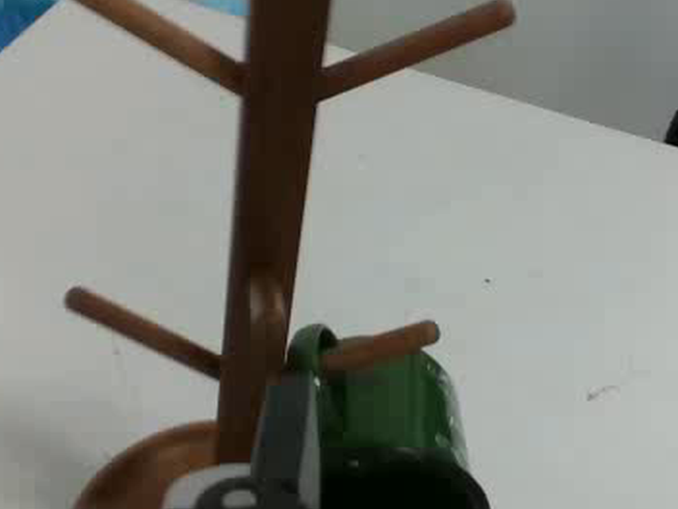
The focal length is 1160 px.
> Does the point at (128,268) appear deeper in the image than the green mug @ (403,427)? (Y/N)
Y.
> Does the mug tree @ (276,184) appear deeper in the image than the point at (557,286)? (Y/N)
N.
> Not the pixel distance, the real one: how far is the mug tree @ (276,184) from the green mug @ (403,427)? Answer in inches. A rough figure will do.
5 inches.
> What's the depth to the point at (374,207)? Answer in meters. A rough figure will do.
0.72 meters.
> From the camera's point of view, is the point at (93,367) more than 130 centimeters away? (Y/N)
N.
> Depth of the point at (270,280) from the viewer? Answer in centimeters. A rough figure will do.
37 centimeters.
